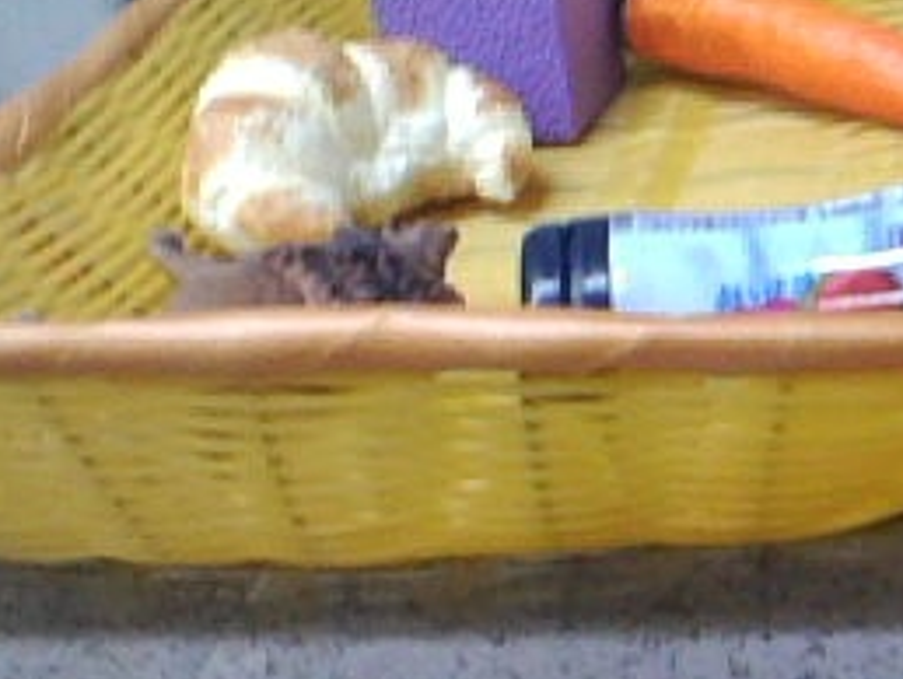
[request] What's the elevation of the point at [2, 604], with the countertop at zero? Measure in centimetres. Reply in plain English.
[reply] Relative to the countertop, the height of the point at [2, 604] is 0.0 cm.
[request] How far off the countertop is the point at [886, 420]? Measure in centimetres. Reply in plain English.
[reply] Measured up from the countertop, the point at [886, 420] is at 3.9 cm.
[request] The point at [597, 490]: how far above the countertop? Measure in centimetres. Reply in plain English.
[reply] Relative to the countertop, the height of the point at [597, 490] is 2.6 cm.
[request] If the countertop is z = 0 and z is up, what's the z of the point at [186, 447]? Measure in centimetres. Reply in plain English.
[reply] Measured up from the countertop, the point at [186, 447] is at 4.0 cm.
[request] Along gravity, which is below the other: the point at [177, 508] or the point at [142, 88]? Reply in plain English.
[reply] The one that's lower is the point at [177, 508].
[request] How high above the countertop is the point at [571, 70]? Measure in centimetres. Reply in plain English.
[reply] The point at [571, 70] is 3.5 cm above the countertop.
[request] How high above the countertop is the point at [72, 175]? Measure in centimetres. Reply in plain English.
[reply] The point at [72, 175] is 4.2 cm above the countertop.
